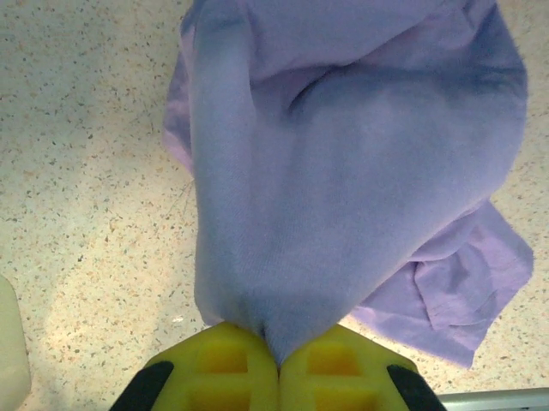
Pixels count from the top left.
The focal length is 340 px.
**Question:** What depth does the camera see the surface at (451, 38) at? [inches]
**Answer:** 9.7 in

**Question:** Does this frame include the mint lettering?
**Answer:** No

